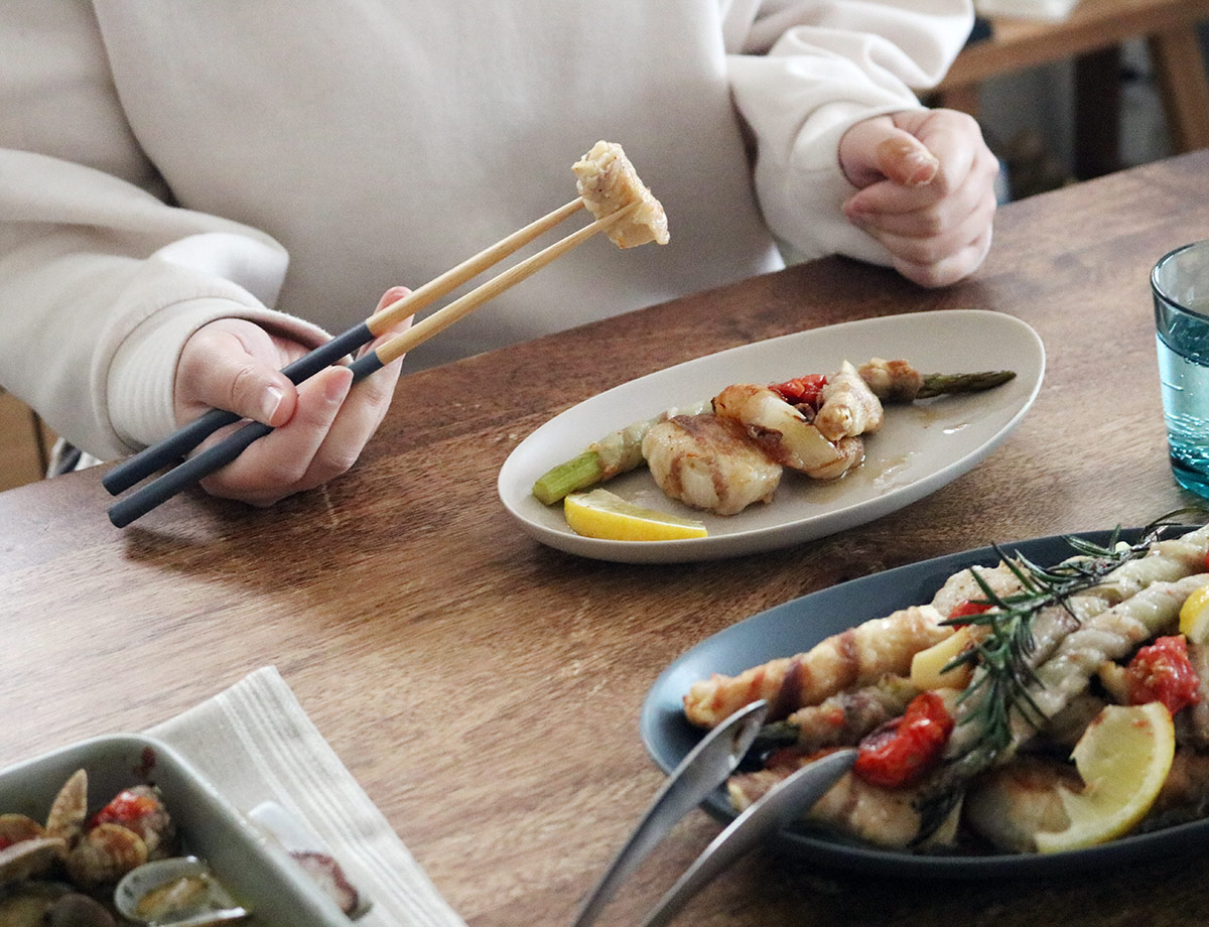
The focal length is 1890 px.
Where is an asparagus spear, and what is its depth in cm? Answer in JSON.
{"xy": [635, 431], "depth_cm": 79.7}
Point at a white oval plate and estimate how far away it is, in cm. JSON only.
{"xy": [798, 498], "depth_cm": 76.4}
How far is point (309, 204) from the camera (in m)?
1.00
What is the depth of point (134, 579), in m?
0.77
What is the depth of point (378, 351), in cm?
79.5
